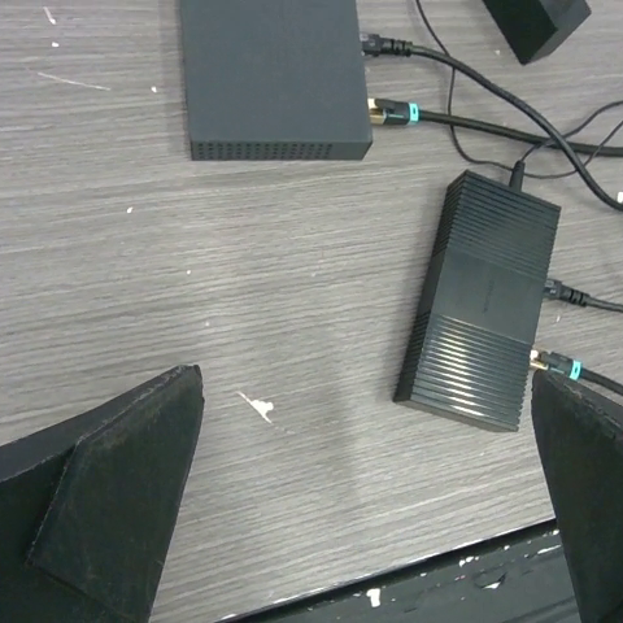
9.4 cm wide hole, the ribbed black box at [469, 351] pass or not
Yes

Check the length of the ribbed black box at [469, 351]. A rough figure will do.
It's 14 cm long.

